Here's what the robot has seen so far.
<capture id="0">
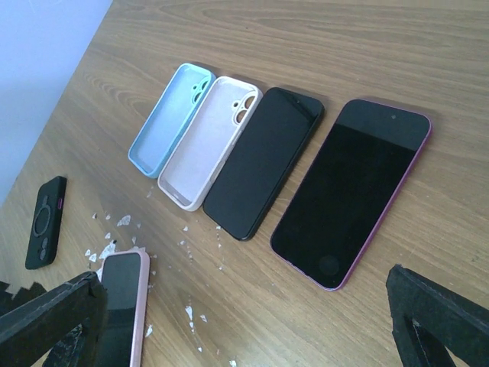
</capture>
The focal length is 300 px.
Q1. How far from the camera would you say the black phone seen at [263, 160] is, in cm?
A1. 28.4 cm.

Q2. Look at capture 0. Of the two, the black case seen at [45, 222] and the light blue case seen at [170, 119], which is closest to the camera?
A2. The light blue case.

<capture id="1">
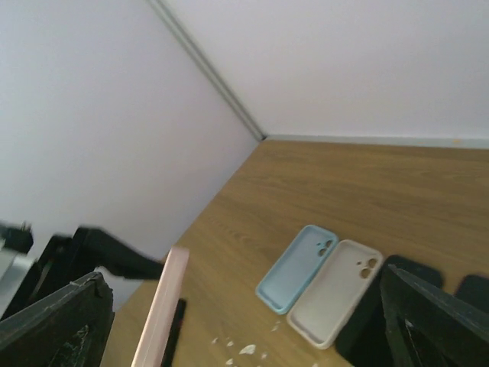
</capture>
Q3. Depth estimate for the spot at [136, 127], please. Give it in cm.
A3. 76.0 cm.

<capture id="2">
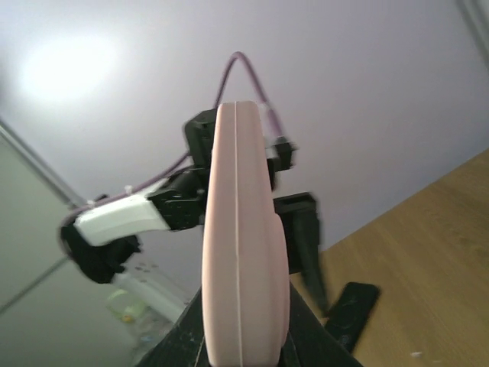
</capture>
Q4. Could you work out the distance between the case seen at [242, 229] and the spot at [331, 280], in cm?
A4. 66.5 cm.

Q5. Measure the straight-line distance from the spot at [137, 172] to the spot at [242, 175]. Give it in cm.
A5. 76.6 cm.

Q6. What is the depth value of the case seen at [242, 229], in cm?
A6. 5.8 cm.

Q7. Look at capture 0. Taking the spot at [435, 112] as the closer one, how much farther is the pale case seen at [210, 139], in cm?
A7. 11.8 cm.

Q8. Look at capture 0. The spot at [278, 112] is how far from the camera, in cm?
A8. 29.0 cm.

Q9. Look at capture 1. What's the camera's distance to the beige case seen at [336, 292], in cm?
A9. 41.4 cm.

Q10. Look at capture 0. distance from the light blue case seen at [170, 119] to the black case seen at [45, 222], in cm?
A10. 29.0 cm.

